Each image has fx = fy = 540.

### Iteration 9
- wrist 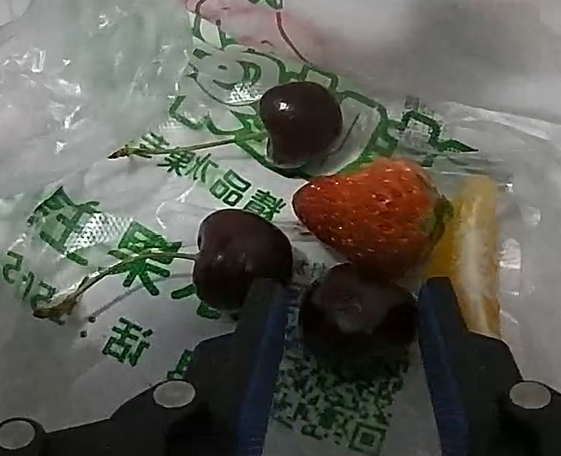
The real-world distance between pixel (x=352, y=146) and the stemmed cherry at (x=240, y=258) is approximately six centimetres.
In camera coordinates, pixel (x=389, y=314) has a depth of thirteen centimetres.
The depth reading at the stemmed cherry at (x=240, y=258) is fourteen centimetres.
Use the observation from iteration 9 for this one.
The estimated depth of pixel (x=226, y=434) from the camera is eight centimetres.

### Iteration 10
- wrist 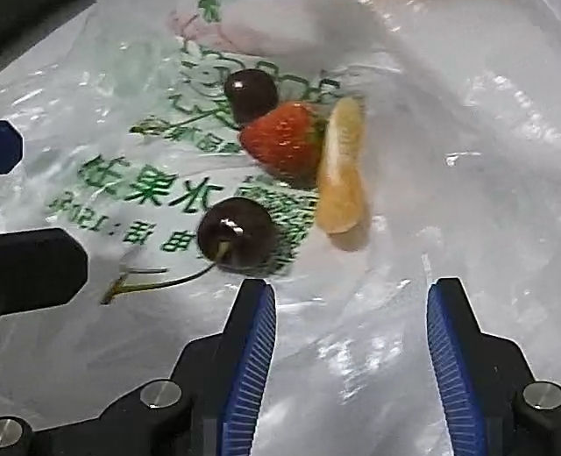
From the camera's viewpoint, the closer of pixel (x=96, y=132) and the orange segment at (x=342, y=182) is the orange segment at (x=342, y=182).
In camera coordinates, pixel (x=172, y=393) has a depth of nine centimetres.
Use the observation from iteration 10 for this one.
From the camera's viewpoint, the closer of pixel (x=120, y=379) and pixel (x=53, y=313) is pixel (x=120, y=379).
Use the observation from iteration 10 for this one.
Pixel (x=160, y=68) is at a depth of twenty-seven centimetres.
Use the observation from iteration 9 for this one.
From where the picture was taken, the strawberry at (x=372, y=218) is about thirteen centimetres away.
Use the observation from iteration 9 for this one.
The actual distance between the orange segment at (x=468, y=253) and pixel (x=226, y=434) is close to seven centimetres.
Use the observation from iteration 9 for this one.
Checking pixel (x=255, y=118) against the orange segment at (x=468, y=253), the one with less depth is the orange segment at (x=468, y=253).
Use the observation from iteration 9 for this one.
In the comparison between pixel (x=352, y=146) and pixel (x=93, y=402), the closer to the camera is pixel (x=93, y=402).
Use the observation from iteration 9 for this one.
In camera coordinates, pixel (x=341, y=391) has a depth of fourteen centimetres.
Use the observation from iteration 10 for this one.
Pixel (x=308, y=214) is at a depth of twenty-two centimetres.
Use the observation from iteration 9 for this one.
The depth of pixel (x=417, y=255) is thirteen centimetres.
